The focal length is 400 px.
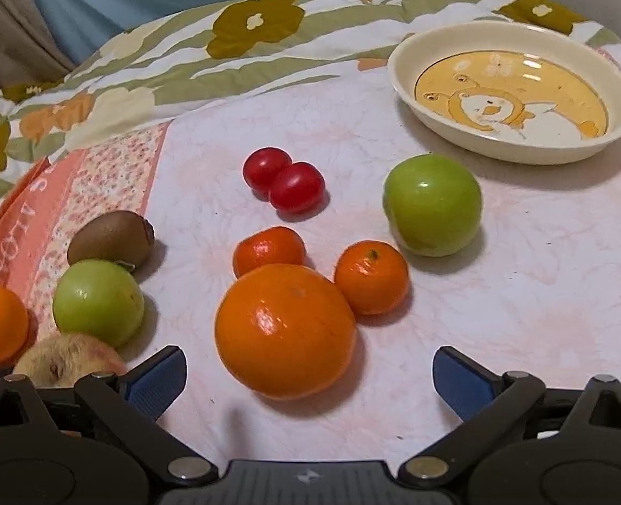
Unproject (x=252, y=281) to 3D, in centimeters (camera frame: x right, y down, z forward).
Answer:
(-2.5, 1.2, 17.1)

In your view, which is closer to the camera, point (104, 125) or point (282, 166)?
point (282, 166)

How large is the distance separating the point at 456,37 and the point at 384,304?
0.902 feet

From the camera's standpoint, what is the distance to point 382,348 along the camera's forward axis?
0.19 m

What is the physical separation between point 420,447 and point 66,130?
3.265 feet

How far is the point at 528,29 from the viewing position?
29.3cm

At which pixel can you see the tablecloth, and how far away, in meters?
(544, 269), 0.190 meters

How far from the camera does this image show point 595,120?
239mm

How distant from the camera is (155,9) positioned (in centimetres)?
122.7

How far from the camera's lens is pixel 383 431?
163mm

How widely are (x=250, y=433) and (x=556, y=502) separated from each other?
0.15m

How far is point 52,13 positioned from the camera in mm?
1117

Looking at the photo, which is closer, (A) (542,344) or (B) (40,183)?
(A) (542,344)

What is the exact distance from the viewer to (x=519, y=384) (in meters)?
0.08

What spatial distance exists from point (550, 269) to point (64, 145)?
3.126ft

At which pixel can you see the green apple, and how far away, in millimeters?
(432, 204), 182 millimeters

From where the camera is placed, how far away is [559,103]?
25.9 cm

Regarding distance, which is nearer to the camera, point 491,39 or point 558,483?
point 558,483

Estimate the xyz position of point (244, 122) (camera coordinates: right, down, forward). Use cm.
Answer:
(-5.7, -11.3, 33.6)
